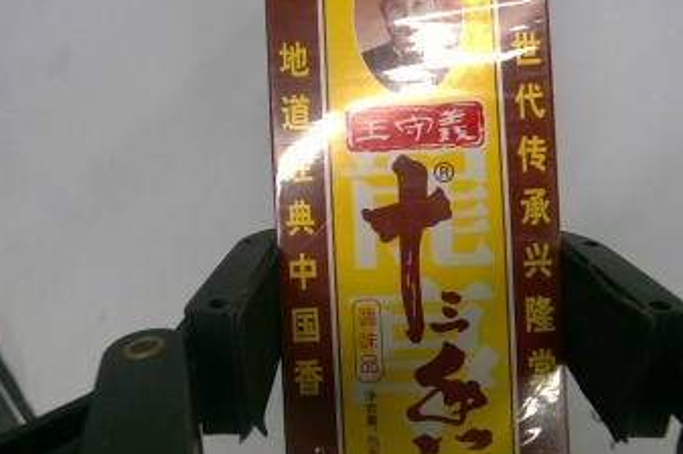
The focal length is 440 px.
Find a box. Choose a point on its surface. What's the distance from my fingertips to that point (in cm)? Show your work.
Where the fingertips would meet: pixel (406, 264), depth ≈ 11.4 cm
Box: pixel (412, 92), depth ≈ 8.1 cm
Ahead = object depth − fingertip depth = 8.1 − 11.4 = -3.3 cm
Right of the fingertips ≈ -0.2 cm
Down from the fingertips ≈ -3.4 cm
Straight-line distance = √(ahead² + right² + down²) = √((-3.3)² + (-0.2)² + (-3.4)²) = 4.7 cm
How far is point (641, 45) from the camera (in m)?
0.132
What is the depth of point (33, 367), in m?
0.160
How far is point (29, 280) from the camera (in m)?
0.160
